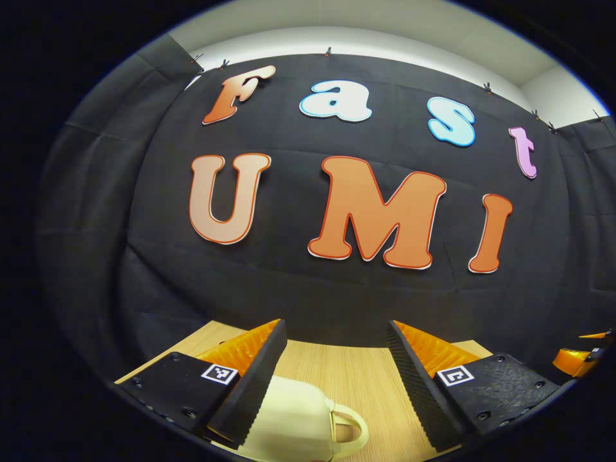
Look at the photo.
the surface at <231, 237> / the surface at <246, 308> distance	19.0 centimeters.
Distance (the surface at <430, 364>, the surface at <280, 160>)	37.3 centimeters.
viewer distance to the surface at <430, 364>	7.3 centimeters.
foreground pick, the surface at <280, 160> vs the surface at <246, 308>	The surface at <280, 160>.
